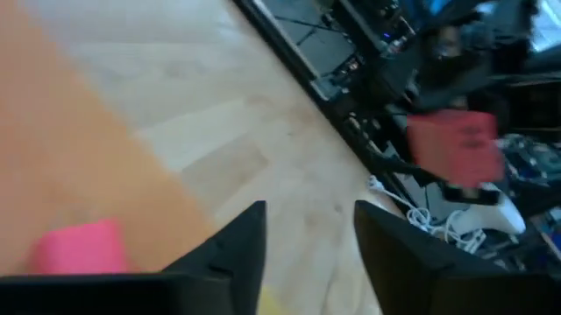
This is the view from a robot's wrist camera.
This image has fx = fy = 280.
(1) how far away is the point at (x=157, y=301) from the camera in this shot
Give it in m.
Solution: 0.036m
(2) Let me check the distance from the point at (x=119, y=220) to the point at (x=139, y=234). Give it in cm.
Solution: 1.6cm
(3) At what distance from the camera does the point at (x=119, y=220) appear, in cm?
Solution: 18.7cm
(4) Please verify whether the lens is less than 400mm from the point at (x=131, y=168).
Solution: Yes
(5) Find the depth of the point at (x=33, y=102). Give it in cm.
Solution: 18.9cm
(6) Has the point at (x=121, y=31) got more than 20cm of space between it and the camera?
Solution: Yes
